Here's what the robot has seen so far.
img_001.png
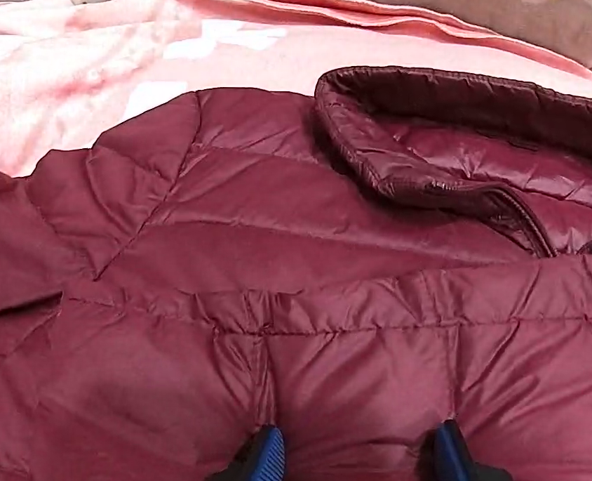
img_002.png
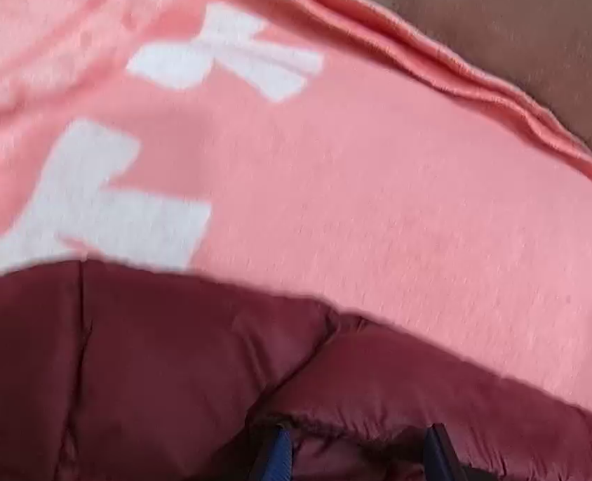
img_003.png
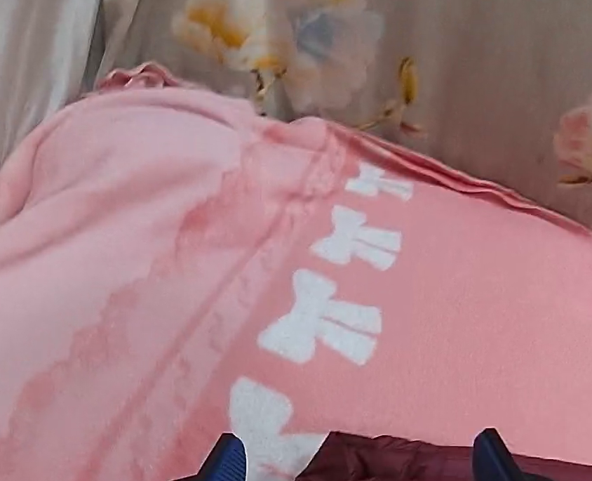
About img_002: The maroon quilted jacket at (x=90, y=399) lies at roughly 4.0 inches from the camera.
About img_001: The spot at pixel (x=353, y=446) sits 4.0 inches from the camera.
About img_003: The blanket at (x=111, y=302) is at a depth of 13.3 inches.
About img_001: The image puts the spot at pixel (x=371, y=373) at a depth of 4.5 inches.
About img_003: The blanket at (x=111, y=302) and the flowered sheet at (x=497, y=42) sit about 21.2 inches from each other.
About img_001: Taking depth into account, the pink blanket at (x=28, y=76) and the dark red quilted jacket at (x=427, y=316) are 13.1 inches apart.
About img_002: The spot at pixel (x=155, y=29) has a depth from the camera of 8.8 inches.
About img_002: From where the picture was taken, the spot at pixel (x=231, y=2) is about 10.0 inches away.
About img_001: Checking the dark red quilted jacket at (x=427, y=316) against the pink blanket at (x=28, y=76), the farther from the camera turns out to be the pink blanket.
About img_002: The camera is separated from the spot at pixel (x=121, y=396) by 4.1 inches.
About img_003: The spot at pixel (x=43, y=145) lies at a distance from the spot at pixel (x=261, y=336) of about 14.9 inches.
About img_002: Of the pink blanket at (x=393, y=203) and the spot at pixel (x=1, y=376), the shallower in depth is the spot at pixel (x=1, y=376).
